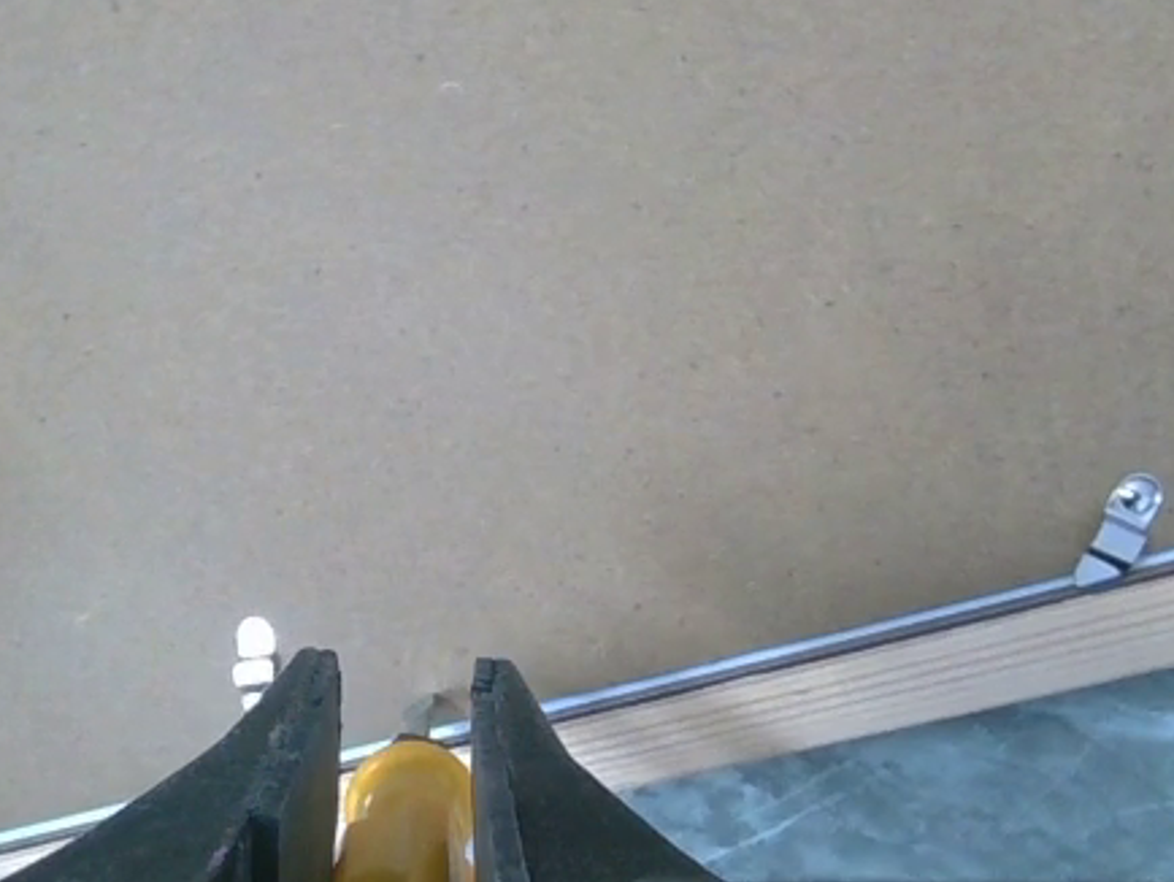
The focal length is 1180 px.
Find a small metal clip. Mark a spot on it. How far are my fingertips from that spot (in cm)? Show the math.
Where the fingertips would meet: pixel (408, 683), depth ~ 14.9 cm
Small metal clip: pixel (1137, 499), depth ~ 20.4 cm
Ahead = object depth - fingertip depth = 20.4 - 14.9 = 5.5 cm
Right of the fingertips ~ 12.6 cm
Down from the fingertips ~ -2.5 cm
Straight-line distance = sqrt(ahead**2 + right**2 + down**2) = sqrt(5.5**2 + 12.6**2 + (-2.5)**2) = 14.0 cm
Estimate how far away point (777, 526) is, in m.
0.22
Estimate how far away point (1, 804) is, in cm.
25.5
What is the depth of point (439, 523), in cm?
23.1
